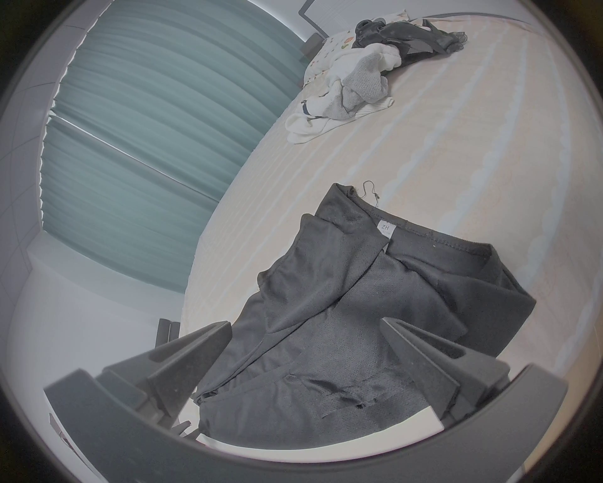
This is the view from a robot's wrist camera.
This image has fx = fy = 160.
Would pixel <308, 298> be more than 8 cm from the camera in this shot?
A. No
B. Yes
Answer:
B.
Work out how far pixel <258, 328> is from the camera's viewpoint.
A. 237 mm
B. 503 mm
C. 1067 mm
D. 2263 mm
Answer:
A.
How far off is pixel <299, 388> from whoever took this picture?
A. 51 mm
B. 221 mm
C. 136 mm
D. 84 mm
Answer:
C.
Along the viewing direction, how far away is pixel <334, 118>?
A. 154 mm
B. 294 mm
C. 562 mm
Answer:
B.
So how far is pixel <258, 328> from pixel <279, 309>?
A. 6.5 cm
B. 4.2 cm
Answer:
A.
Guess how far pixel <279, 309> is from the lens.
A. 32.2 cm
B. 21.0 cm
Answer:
B.
